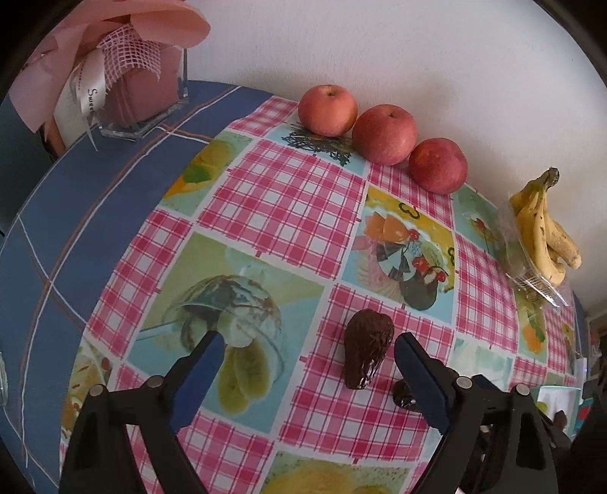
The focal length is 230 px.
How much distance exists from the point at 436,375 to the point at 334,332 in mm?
94

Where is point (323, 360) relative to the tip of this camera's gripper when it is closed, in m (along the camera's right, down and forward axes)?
(0.011, 0.029, 0.021)

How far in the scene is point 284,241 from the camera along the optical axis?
18.0 centimetres

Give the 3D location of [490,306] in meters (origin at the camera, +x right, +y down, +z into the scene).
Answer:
(0.203, 0.043, 0.197)

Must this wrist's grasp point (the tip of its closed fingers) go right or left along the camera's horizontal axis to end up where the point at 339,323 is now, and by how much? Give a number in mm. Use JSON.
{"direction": "right", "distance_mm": 24}

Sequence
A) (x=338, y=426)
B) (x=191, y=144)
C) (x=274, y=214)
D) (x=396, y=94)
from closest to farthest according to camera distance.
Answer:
1. (x=338, y=426)
2. (x=274, y=214)
3. (x=191, y=144)
4. (x=396, y=94)

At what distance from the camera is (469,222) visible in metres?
0.255

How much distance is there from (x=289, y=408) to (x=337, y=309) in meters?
0.078

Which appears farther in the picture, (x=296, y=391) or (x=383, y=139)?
(x=383, y=139)

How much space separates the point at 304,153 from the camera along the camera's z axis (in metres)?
0.227

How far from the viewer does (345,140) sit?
0.263 metres

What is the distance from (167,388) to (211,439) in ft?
0.295

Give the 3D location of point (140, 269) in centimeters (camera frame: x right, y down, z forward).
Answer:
(-13.1, 0.2, 14.8)

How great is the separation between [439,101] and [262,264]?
312 mm

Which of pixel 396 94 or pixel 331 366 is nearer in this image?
pixel 331 366

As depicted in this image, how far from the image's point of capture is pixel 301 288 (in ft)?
0.554

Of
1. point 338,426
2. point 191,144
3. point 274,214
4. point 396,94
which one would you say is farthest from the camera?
point 396,94

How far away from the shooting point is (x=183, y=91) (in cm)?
22.8

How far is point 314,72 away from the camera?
247 mm

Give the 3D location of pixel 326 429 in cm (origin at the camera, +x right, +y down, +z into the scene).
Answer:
(1.3, 11.1, 13.2)

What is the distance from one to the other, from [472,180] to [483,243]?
12.1 cm

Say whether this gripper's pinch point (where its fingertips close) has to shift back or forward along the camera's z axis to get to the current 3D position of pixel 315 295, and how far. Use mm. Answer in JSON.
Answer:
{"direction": "forward", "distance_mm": 38}

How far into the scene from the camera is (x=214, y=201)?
0.601 ft

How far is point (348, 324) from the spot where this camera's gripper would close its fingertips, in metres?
0.034

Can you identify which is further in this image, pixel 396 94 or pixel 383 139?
pixel 396 94

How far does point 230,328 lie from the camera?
5.84 inches

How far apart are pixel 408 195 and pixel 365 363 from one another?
0.192 m
